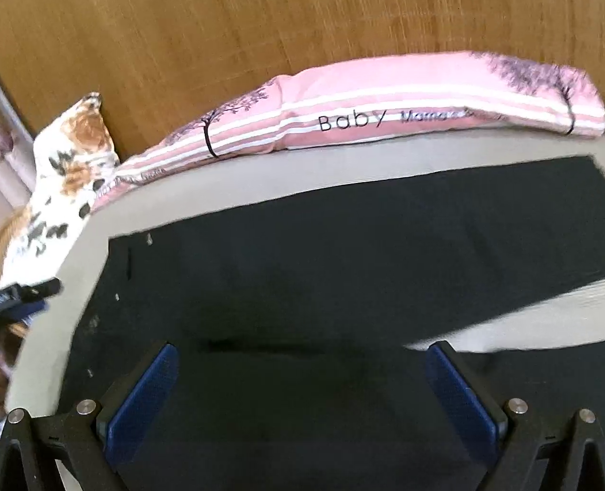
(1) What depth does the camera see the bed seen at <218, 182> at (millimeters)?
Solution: Roughly 441mm
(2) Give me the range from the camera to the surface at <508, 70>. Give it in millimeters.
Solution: Roughly 296mm
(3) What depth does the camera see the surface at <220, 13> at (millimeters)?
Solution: Roughly 417mm
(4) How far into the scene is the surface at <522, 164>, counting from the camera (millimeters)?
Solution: Roughly 284mm
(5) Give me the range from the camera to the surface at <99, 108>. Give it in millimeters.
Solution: Roughly 610mm
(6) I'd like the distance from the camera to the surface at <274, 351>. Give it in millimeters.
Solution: Roughly 230mm
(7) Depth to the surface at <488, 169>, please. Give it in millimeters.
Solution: Roughly 296mm
